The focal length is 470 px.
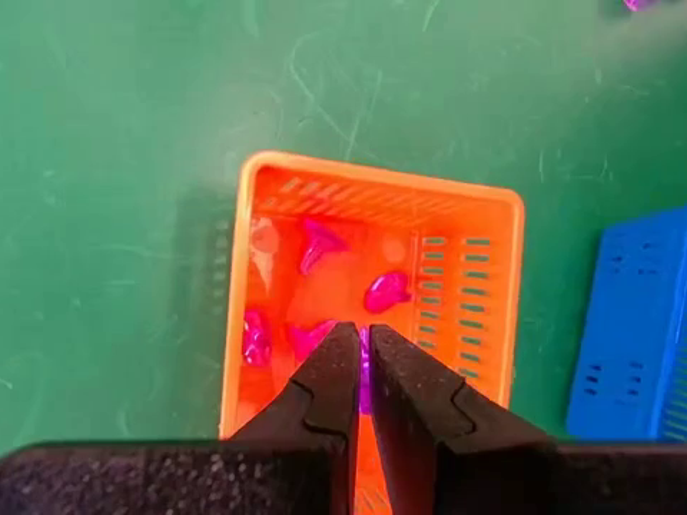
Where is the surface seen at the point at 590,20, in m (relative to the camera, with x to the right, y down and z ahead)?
(0.144, -0.139, 0.277)

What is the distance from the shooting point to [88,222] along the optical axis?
169 millimetres

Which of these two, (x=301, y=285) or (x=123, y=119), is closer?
(x=123, y=119)

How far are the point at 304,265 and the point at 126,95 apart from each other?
0.097 meters

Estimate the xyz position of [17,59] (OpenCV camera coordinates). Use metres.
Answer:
(-0.115, -0.070, 0.157)

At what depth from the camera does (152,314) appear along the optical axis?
180 millimetres

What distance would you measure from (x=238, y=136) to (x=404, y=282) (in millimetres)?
101

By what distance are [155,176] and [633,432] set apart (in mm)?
255

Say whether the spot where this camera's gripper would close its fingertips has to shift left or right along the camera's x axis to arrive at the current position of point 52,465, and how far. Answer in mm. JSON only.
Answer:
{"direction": "left", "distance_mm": 27}

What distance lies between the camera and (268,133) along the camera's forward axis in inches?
7.77

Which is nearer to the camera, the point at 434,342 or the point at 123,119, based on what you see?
the point at 123,119

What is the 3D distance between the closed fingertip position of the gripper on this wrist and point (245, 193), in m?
0.057

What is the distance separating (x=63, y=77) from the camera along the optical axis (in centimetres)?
16.3

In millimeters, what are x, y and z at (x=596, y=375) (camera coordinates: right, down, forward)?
(141, 66, 265)

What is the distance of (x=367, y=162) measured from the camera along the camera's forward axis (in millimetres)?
218

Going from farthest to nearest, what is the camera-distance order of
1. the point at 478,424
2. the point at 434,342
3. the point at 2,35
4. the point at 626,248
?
the point at 626,248, the point at 434,342, the point at 2,35, the point at 478,424

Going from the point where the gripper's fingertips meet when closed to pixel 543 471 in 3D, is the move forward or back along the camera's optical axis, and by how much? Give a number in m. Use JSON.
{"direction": "back", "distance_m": 0.072}

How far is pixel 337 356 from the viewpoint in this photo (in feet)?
0.278

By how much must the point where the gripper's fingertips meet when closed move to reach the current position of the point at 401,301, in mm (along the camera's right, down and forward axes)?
(22, 1, 111)

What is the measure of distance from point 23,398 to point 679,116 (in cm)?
40.0

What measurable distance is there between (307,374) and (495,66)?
0.227 metres

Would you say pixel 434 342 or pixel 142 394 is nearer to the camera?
pixel 142 394

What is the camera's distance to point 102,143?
170 mm

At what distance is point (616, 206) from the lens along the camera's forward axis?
29.3 cm

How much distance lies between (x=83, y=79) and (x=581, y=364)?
0.951 feet

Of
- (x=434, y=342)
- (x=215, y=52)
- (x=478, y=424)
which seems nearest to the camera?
(x=478, y=424)

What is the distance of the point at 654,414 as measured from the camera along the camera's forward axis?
0.226m
